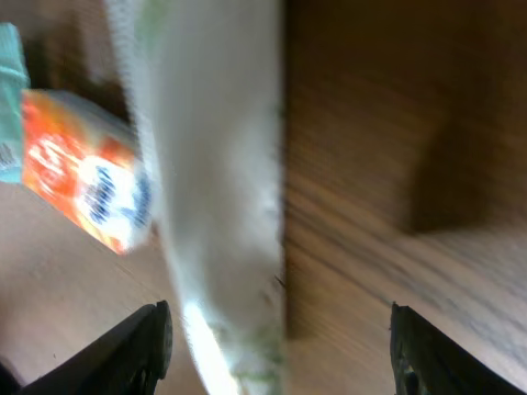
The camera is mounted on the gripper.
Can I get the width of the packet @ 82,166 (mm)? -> 51
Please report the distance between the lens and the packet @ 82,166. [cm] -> 15.1
